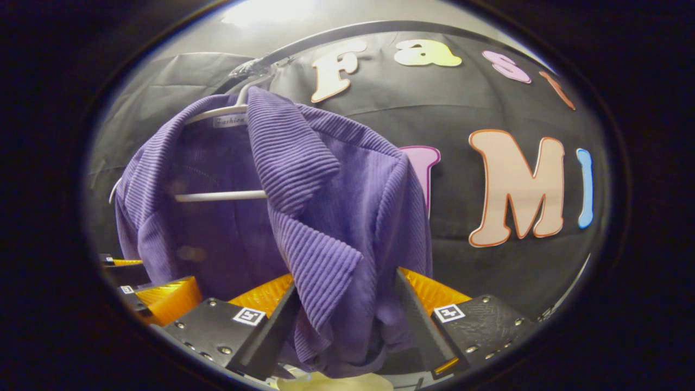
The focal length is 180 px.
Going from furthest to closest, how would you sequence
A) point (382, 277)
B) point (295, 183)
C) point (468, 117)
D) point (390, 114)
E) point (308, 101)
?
1. point (308, 101)
2. point (390, 114)
3. point (468, 117)
4. point (382, 277)
5. point (295, 183)

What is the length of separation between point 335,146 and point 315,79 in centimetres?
69.1

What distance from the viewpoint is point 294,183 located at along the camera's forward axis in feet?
0.329

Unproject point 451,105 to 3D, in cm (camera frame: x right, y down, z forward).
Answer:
(27.0, -28.5, 33.4)

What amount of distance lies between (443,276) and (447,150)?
1.196 feet

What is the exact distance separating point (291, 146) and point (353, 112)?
464 mm

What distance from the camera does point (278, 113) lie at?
0.112 meters

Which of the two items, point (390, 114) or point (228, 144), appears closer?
point (228, 144)

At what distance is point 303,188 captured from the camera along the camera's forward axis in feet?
0.335

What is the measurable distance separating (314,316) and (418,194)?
15.8cm

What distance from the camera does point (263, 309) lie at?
71 millimetres

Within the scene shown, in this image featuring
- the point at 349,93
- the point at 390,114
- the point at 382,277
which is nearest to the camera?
the point at 382,277

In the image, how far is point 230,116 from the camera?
0.136m

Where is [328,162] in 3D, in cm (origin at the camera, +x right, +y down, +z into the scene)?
(-1.4, -2.8, 11.1)

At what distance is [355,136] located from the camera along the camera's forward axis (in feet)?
0.530

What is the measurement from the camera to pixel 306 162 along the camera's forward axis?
105mm

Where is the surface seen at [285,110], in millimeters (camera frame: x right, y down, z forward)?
(-52, -83, 117)

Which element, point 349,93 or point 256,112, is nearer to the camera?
point 256,112

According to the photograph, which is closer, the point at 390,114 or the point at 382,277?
the point at 382,277

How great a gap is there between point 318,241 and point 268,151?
7.3 centimetres

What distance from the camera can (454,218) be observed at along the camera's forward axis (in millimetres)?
360

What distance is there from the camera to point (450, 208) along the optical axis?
36.4 centimetres

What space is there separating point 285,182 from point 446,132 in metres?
0.416
